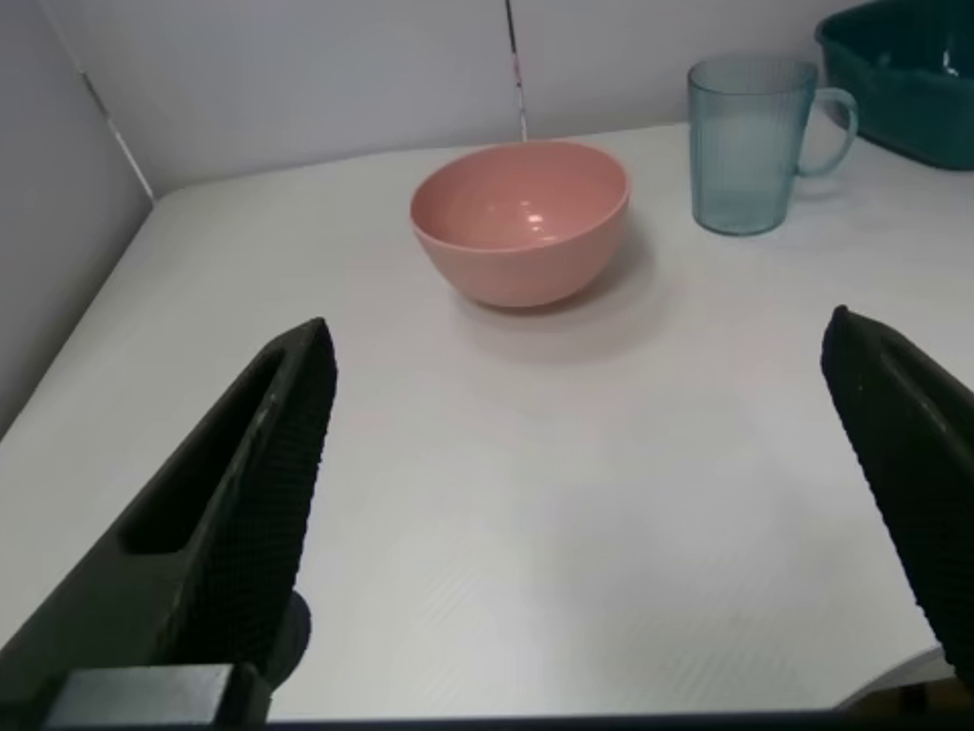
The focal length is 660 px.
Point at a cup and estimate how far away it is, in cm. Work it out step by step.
Location: (739, 120)
Endpoints: (773, 57), (773, 228)
Size in the image = 228 - 57 = 171 px
Actual size ~ 12.1 cm
Distance from the camera = focal length * actual size / size in the image = 660 * 12.1 / 171 = 46.7 cm
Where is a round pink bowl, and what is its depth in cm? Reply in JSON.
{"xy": [520, 210], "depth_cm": 49.9}
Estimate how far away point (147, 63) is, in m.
0.620
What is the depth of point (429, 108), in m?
0.666
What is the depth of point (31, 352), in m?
0.489
